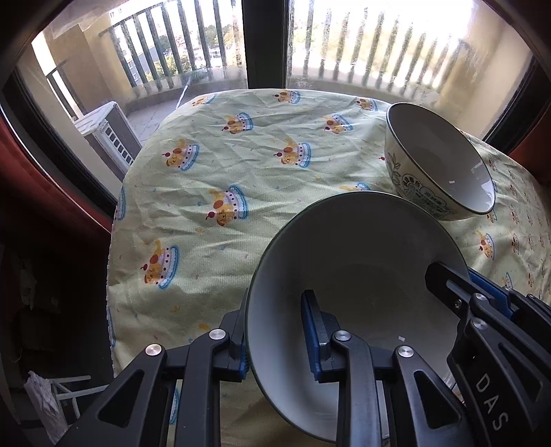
<question>Which one's further back, the held bowl at (361,258) or the yellow tablecloth at (241,172)?</question>
<answer>The yellow tablecloth</answer>
<question>Which one's further back, the spot at pixel (287,303) or the spot at pixel (344,106)?</question>
<answer>The spot at pixel (344,106)</answer>
<question>Which one's further back, the spot at pixel (364,219) or the spot at pixel (163,141)?</question>
<answer>The spot at pixel (163,141)</answer>
